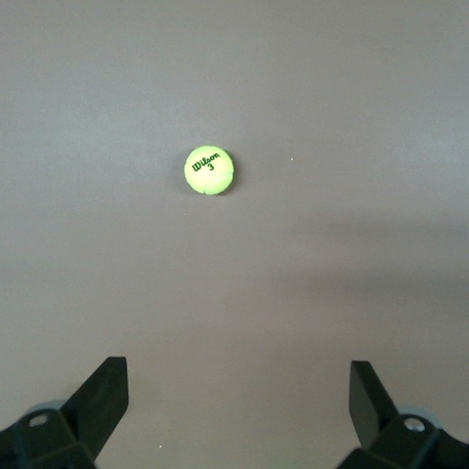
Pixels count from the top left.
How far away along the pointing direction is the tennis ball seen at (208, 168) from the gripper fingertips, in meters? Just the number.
0.361
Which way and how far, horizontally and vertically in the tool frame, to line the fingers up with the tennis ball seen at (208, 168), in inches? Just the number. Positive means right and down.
[-2.5, -5.0]
